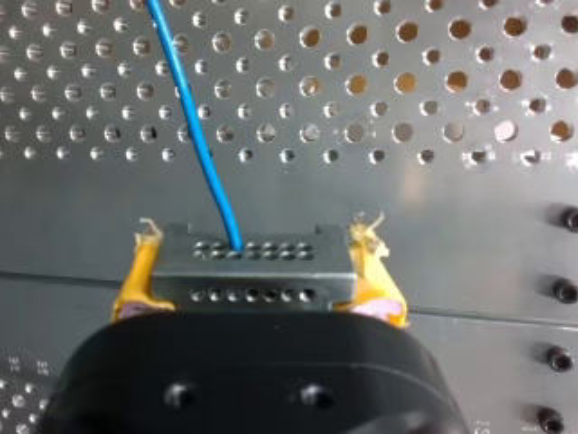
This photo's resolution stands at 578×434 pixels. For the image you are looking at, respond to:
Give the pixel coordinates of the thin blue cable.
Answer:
[197, 127]

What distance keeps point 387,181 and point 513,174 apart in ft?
0.168

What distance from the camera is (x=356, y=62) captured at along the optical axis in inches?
9.45

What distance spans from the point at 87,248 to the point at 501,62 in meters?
0.221

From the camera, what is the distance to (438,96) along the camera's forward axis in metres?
0.235

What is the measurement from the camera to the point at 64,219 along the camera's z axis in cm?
29.2

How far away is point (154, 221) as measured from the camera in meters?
0.279

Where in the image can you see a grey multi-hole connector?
(250, 272)

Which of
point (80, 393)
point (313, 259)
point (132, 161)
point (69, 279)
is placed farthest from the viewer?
point (69, 279)

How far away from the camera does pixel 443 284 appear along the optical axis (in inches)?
9.89

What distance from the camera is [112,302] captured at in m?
0.295

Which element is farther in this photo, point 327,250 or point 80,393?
point 327,250

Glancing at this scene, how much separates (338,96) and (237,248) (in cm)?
14.6

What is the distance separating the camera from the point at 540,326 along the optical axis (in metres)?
0.245

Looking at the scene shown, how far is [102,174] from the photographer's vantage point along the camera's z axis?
28.0cm

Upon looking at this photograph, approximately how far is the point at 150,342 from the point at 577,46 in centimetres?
21.0

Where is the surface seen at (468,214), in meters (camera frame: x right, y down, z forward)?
(0.078, -0.001, 0.242)

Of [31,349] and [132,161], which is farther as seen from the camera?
[31,349]

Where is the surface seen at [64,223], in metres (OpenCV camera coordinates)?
(-0.123, 0.003, 0.292)
